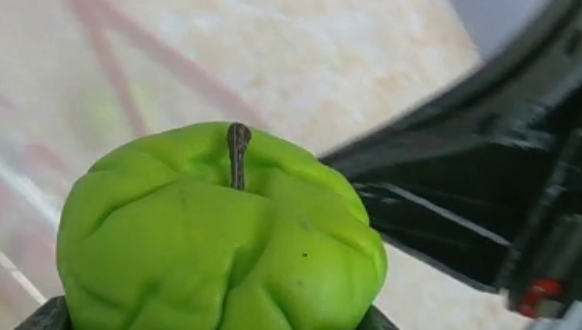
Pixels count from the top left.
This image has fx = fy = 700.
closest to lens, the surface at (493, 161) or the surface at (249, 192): surface at (249, 192)
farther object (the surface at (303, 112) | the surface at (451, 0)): surface at (451, 0)
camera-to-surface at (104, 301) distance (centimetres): 12
